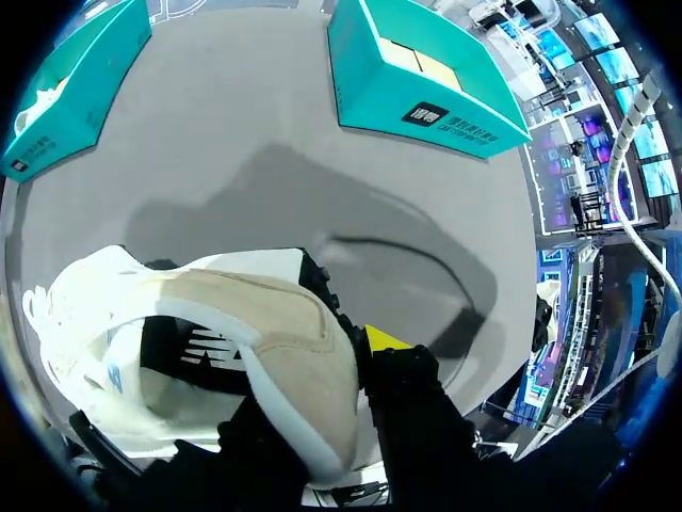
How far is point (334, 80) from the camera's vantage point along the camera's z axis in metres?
0.30

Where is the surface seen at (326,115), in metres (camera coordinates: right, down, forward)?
(-0.029, -0.192, 0.295)

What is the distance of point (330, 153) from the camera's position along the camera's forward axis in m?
0.29

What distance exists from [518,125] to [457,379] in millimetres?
542

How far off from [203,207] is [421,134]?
34.4 cm

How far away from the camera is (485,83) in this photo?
0.36 m

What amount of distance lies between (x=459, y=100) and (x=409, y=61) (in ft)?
0.86

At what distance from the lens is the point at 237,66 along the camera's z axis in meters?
0.24

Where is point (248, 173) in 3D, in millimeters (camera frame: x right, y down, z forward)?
(-120, -89, 252)

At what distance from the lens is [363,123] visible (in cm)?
29.7

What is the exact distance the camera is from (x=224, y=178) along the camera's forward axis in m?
0.24

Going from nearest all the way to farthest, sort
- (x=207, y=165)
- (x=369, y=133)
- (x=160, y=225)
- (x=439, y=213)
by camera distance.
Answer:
(x=160, y=225)
(x=207, y=165)
(x=369, y=133)
(x=439, y=213)

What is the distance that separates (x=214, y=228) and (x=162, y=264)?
8.3cm

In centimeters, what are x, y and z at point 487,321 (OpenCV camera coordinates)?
(30.2, 16.2, 39.5)

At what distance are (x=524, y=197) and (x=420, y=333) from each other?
0.53m

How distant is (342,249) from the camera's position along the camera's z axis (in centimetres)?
29.0

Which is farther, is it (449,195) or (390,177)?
(449,195)

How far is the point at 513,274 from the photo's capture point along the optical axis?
1.459ft

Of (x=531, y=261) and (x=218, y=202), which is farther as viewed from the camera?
(x=531, y=261)

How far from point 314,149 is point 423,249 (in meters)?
0.22

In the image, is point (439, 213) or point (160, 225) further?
point (439, 213)

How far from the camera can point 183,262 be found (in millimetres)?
216

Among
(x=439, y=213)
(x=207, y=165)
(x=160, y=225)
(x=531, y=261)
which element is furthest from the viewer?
(x=531, y=261)
